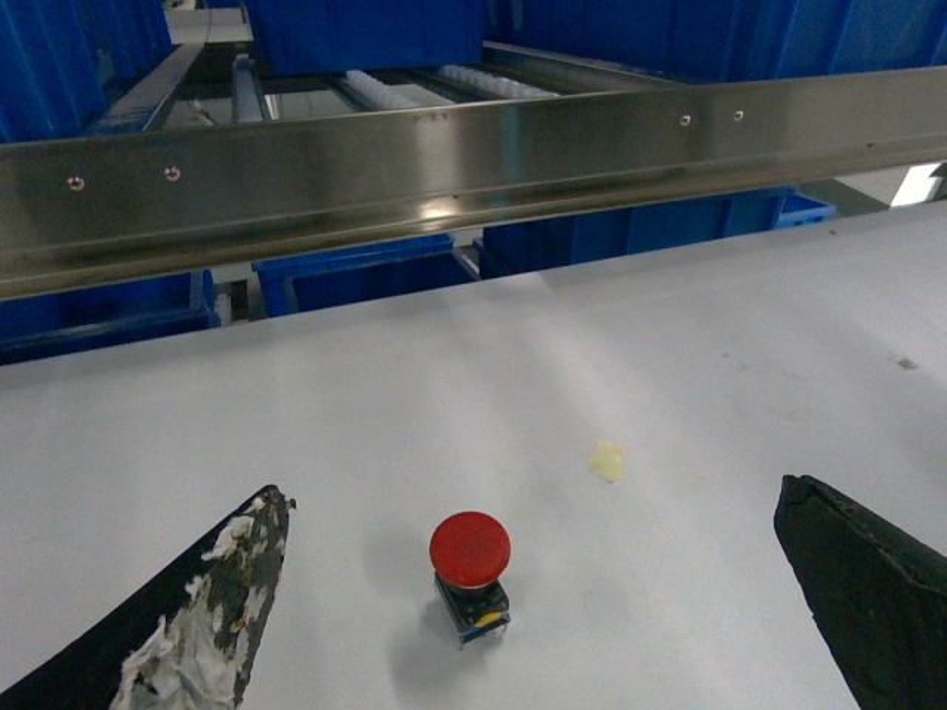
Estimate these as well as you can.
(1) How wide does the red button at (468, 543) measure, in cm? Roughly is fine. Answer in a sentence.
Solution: The red button at (468, 543) has a width of 4 cm.
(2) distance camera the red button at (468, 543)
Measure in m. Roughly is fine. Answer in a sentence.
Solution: The red button at (468, 543) is at a depth of 0.28 m.
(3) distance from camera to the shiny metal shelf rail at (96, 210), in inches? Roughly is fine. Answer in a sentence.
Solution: The depth of the shiny metal shelf rail at (96, 210) is 15 in.
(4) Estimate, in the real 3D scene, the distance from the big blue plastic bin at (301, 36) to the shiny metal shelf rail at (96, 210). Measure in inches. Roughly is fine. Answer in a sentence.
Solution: Measured in 3D, the distance from the big blue plastic bin at (301, 36) to the shiny metal shelf rail at (96, 210) is 21 in.
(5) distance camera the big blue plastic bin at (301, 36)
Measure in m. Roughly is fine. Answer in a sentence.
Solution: In this image, the depth of the big blue plastic bin at (301, 36) is roughly 0.79 m.
